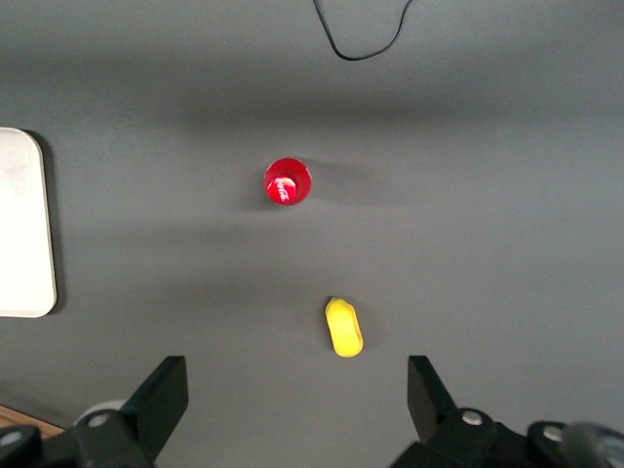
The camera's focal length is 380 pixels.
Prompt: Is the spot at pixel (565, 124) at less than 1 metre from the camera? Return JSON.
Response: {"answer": true}

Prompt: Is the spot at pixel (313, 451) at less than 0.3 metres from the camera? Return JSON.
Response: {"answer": false}

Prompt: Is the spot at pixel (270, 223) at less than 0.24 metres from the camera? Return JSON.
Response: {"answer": false}

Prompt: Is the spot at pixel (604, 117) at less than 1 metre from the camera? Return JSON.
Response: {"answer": true}

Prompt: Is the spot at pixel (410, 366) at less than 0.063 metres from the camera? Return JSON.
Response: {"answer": false}

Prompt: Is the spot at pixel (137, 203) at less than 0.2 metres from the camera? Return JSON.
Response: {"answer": false}

